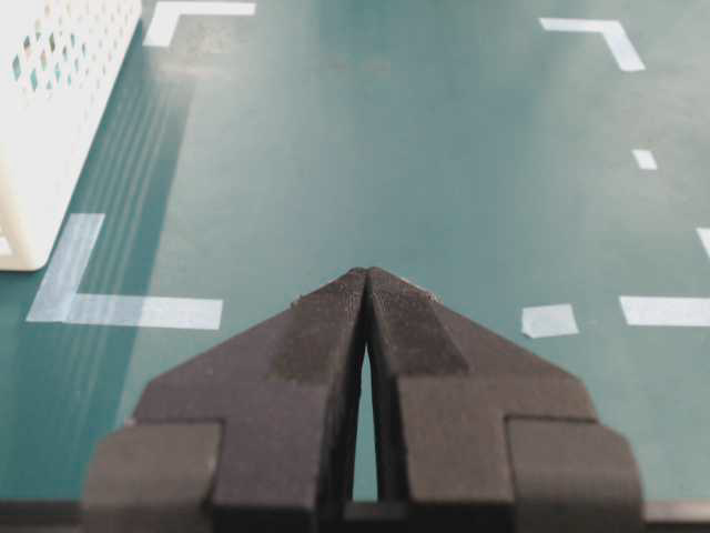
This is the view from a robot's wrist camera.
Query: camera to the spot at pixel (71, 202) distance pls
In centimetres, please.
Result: About 38.2 centimetres
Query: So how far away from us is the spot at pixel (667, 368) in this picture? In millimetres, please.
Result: About 326 millimetres
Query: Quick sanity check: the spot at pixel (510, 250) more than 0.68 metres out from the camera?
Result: No
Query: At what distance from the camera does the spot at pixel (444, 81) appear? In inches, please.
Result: About 19.1 inches
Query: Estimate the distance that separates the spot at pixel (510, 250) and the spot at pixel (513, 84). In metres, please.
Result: About 0.165 metres
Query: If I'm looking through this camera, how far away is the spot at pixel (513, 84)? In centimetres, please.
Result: About 48.8 centimetres
